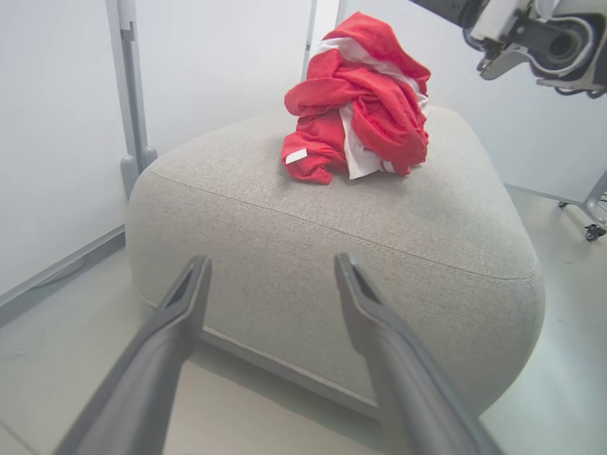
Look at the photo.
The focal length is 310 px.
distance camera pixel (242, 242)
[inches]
14.6 inches.

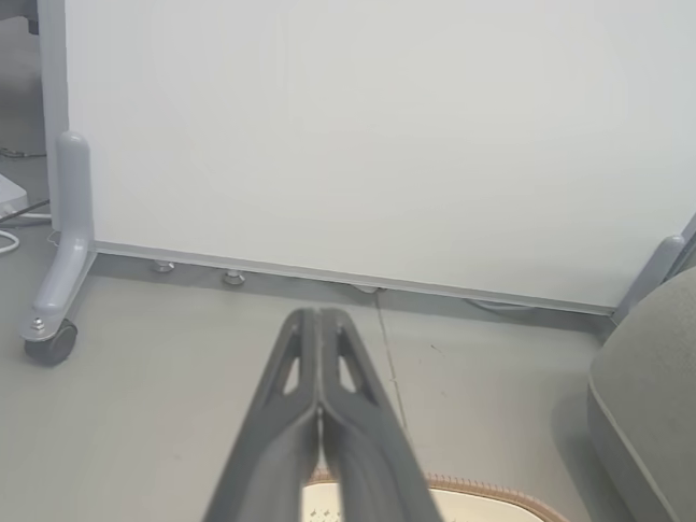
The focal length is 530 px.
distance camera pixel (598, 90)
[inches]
29.2 inches.

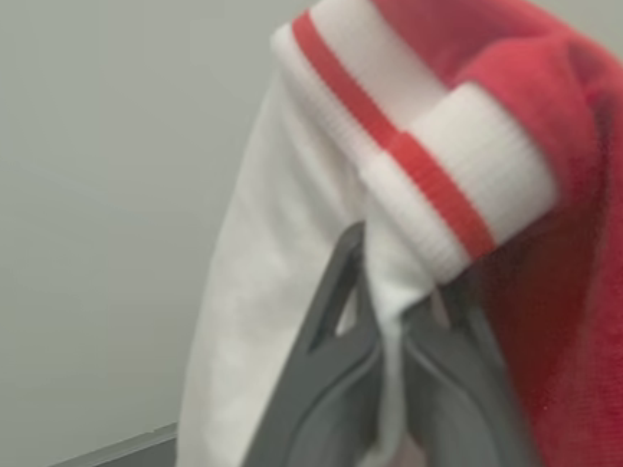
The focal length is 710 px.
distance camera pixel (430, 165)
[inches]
3.0 inches.

